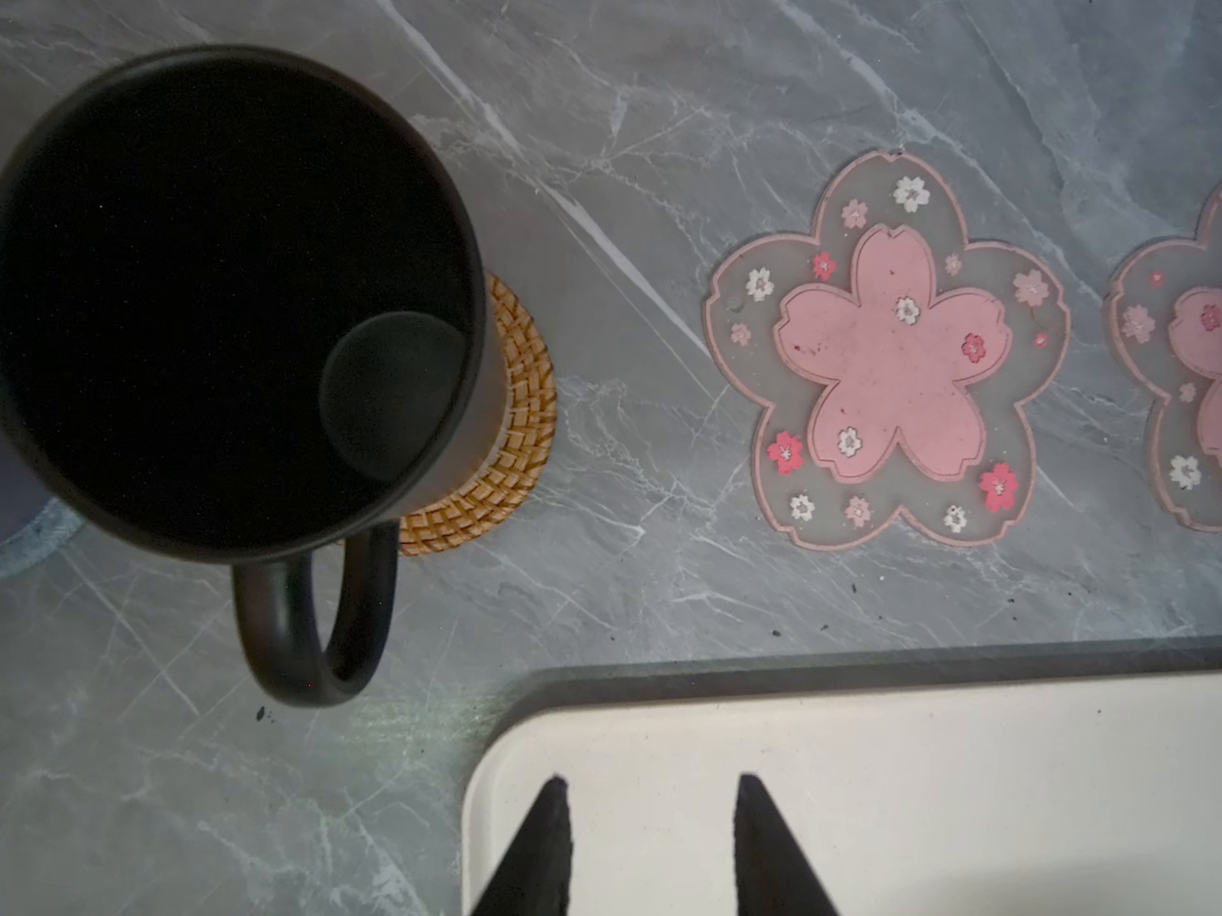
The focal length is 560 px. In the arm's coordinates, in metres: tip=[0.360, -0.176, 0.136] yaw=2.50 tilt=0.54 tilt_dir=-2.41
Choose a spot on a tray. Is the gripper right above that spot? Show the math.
Tray: at (1086, 779)
Where the gripper would land: (610, 653)
Error right in the image ~ 0.196 m
Error up in the image ~ -0.054 m
Image right, in the arm's axes = (cos(yaw), sin(yaw)) = (cos(2.50), sin(2.50)) = (-0.801, 0.598)
Image up, in the arm's axes = (-sin(yaw), cos(yaw)) = (-0.598, -0.801)
Move = error right * image right + error up * image up = 0.196 * (-0.801, 0.598) + (-0.054) * (-0.598, -0.801) = (-0.125, 0.160) m
Goal = tip + move = (0.360, -0.176) + (-0.125, 0.160) = (0.235, -0.016) m
Distance to move = sqrt((-0.125)**2 + 0.160**2) = 0.203 m
Lined up (within 0.02 m)? 0.203 >= 0.02, so no
